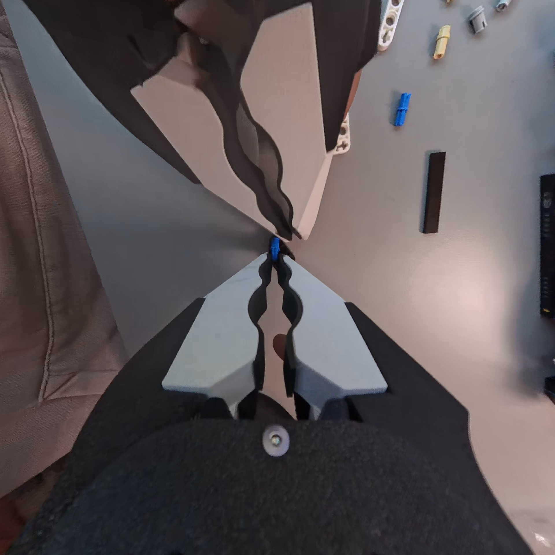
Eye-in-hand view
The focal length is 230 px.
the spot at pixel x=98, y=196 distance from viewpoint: 0.156 m
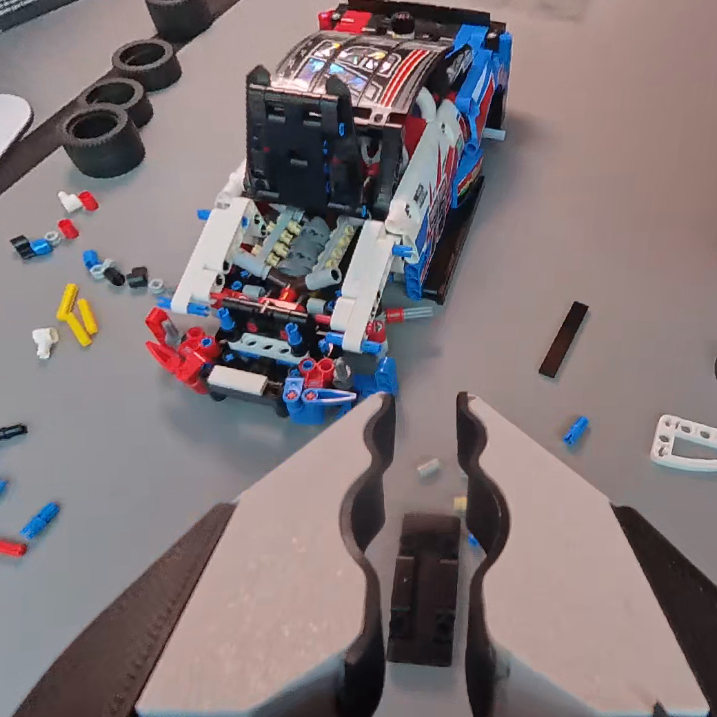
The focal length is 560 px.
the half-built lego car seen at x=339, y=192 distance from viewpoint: 0.262 m
